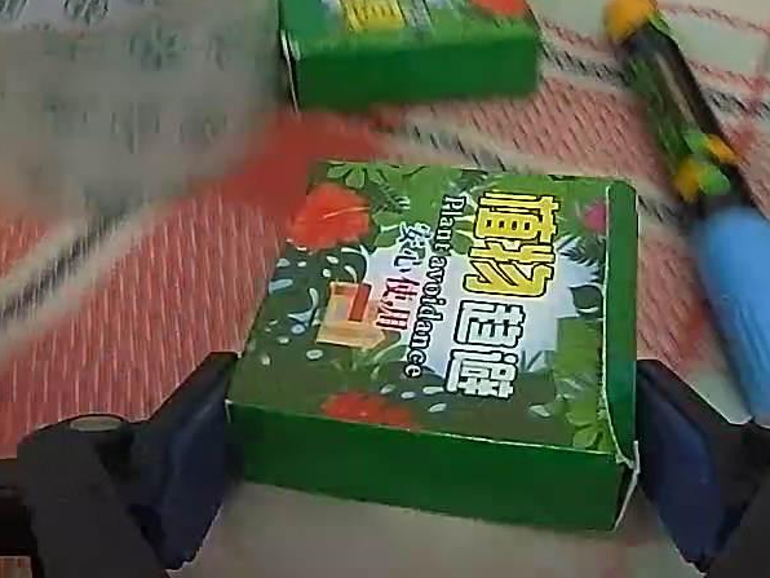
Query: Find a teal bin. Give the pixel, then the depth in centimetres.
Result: not visible
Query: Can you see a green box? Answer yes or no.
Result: yes
